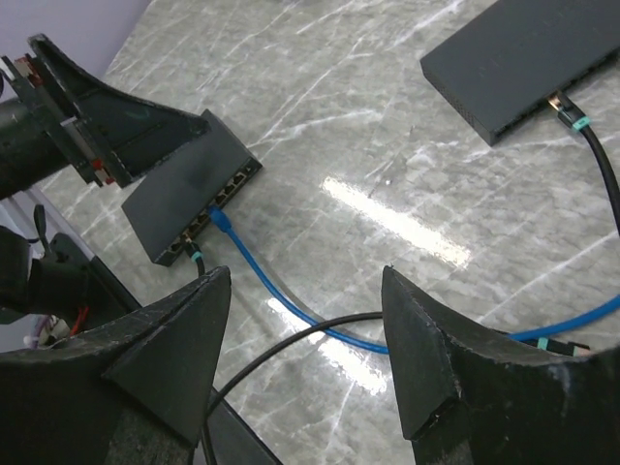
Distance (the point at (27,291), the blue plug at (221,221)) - 0.214 m
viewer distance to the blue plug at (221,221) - 0.395 m
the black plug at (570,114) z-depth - 0.284 m
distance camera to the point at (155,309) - 0.100 m
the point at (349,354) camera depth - 0.323 m
